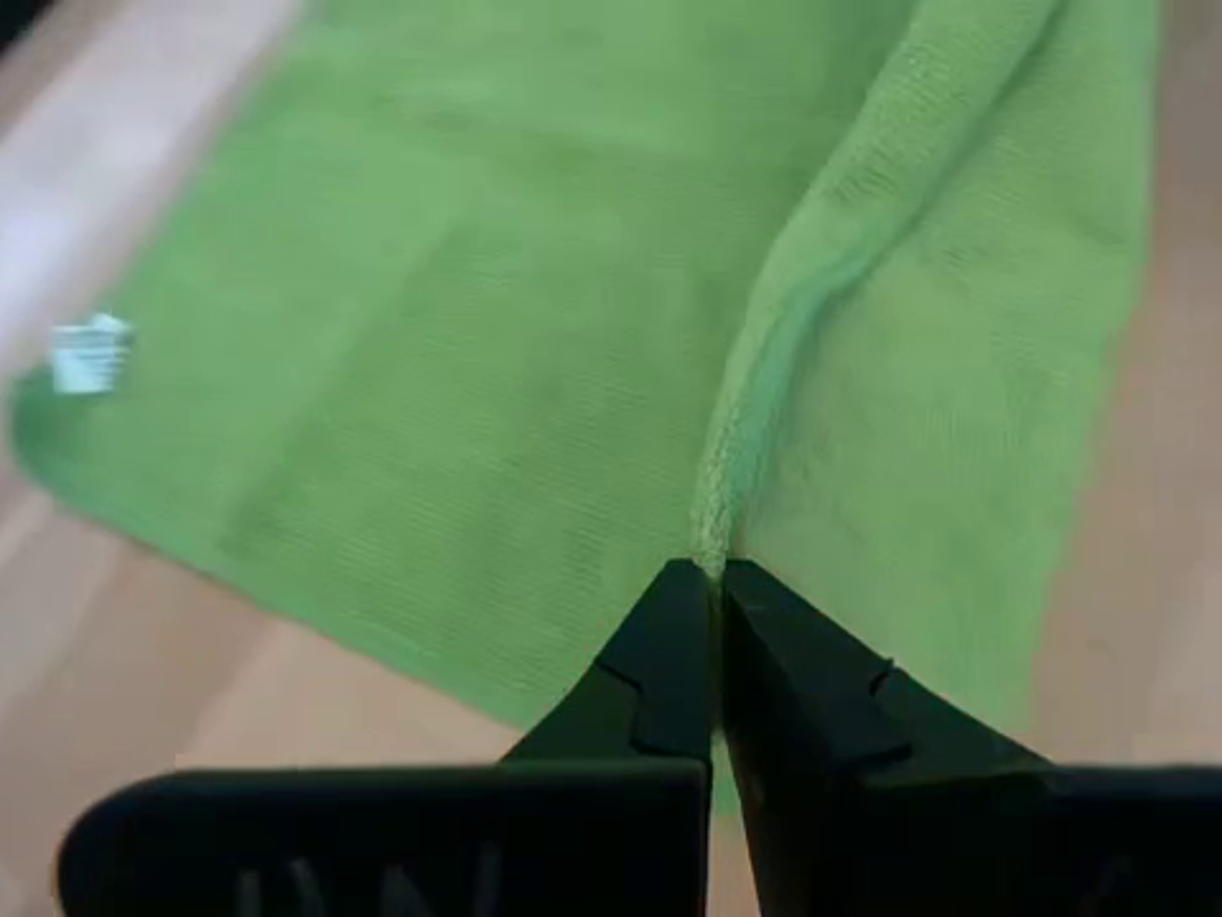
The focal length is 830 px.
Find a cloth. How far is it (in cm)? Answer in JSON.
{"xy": [614, 271], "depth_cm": 23.6}
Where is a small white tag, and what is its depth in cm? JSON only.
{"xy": [90, 345], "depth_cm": 25.3}
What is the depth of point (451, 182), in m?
0.257
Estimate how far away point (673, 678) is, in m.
0.072
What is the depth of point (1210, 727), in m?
0.175
